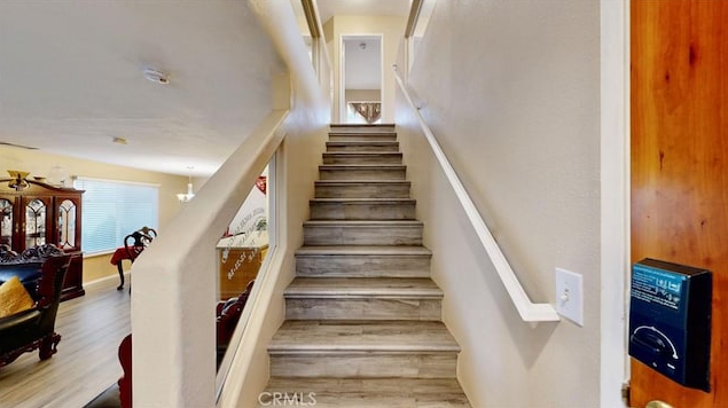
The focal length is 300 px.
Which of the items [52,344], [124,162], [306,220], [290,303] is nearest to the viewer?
[290,303]

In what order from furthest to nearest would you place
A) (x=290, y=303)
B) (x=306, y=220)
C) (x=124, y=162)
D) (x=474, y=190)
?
(x=124, y=162), (x=306, y=220), (x=290, y=303), (x=474, y=190)

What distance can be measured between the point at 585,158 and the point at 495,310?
2.17 ft

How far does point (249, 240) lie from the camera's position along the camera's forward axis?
1719 mm

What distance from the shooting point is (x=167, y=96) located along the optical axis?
2.16 metres

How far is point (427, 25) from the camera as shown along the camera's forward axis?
234 cm

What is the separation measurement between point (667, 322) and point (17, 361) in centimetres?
484

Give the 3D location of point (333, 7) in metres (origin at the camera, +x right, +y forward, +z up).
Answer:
(-0.55, 5.39, 3.48)

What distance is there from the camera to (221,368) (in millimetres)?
1135

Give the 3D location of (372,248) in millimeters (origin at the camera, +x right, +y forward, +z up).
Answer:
(57, 2210, -320)

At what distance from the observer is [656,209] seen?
1.67ft

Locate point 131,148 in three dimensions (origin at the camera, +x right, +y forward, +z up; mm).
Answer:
(-3204, 4186, 765)

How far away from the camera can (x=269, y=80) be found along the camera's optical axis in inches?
73.9

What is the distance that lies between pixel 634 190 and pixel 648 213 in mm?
51

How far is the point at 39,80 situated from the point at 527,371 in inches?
116

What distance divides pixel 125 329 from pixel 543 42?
4965mm

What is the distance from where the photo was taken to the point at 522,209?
95 cm

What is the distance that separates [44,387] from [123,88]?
265 cm

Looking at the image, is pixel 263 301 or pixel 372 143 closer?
pixel 263 301

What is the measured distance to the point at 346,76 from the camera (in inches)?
306

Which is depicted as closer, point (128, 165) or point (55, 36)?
point (55, 36)

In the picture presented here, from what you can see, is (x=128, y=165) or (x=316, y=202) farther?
(x=128, y=165)

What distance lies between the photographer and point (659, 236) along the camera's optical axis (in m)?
0.51
